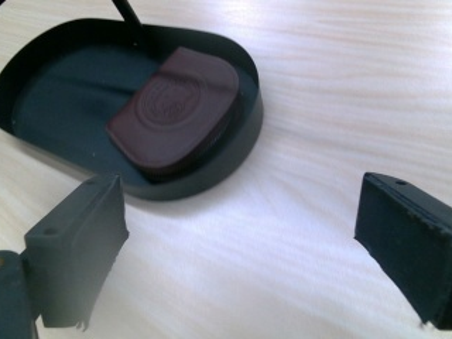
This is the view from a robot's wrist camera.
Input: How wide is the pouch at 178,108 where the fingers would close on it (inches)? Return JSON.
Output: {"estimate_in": 4.2}
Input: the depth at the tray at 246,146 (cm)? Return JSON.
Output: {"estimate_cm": 22.6}
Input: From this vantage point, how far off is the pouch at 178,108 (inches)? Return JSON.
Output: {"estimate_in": 9.3}
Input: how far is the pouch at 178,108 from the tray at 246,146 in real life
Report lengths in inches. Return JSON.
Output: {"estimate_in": 2.4}
